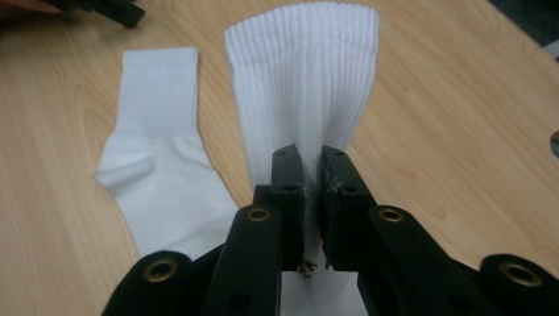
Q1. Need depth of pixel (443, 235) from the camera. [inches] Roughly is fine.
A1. 10 inches

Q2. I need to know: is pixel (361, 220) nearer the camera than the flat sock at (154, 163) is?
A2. Yes

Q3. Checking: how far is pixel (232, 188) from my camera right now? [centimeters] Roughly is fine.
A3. 24 centimeters

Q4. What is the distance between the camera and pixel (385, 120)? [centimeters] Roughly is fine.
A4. 28 centimeters

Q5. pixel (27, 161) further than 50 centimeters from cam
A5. No

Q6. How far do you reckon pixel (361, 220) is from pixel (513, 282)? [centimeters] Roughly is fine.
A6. 3 centimeters

